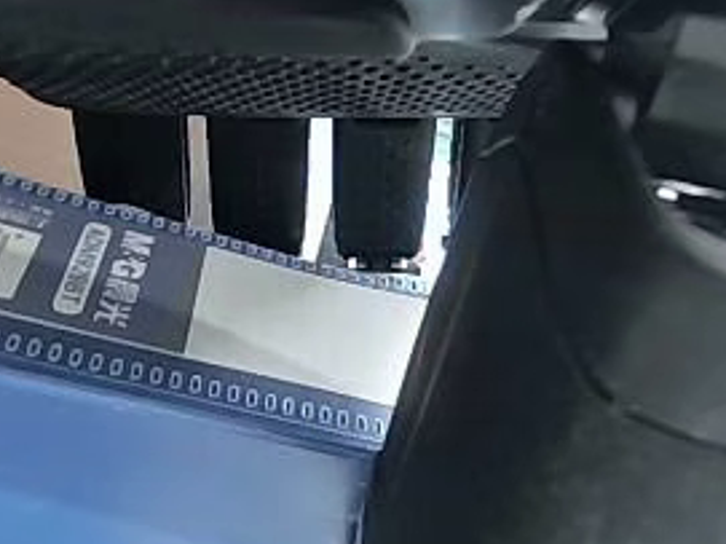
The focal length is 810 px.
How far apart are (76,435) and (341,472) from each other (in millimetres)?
33

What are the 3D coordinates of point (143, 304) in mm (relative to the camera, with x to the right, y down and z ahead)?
(-29, 4, 106)

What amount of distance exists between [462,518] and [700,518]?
18mm

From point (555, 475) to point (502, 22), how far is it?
33 mm

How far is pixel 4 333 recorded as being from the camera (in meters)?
0.10

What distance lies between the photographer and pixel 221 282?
0.369 ft

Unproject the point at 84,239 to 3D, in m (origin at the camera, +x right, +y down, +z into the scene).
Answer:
(-0.039, -0.004, 0.111)

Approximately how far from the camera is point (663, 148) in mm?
58

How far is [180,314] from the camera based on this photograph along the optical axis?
0.348 feet

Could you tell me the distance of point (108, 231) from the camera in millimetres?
113

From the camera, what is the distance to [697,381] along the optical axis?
5.4cm

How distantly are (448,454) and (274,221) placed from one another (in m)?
0.08

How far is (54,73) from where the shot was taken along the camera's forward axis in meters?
0.09

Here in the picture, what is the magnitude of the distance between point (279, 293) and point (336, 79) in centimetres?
3.4

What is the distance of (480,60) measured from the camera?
9.3 centimetres

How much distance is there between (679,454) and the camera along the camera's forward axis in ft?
0.18

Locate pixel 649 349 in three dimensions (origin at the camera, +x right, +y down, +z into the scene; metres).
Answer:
(0.019, 0.005, 0.053)
